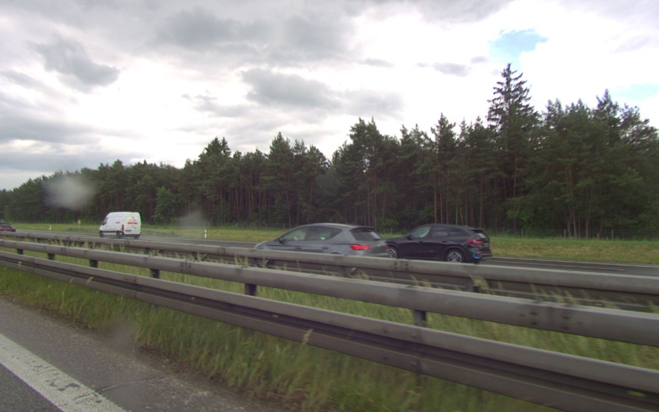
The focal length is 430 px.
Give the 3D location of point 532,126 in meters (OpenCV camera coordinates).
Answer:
(23.14, -8.87, 50.84)

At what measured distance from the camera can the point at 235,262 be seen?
866 centimetres

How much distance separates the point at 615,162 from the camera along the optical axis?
40374mm

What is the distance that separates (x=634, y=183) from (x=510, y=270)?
4088 cm

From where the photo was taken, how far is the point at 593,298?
4.79 metres

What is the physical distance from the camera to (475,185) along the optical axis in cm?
4829

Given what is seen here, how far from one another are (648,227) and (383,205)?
99.3ft

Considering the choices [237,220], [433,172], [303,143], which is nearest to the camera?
[433,172]

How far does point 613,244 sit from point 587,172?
41.0 ft

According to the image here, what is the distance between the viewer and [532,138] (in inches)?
1991

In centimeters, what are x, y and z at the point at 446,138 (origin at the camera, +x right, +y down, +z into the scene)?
(1323, -752, 5015)

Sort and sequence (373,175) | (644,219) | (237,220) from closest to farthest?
(644,219)
(373,175)
(237,220)

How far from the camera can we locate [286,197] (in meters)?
71.4

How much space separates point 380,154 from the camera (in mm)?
55600

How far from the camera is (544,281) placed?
4850 mm

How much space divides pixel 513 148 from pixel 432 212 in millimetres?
11198

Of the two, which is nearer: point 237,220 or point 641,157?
point 641,157

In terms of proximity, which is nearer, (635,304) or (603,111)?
(635,304)

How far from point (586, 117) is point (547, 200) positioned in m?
8.03

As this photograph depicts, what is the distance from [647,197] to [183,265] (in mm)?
45488

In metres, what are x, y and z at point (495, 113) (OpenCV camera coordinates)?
(22.08, -12.02, 59.02)

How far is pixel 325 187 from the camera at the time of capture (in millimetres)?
63433

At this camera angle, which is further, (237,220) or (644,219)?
(237,220)
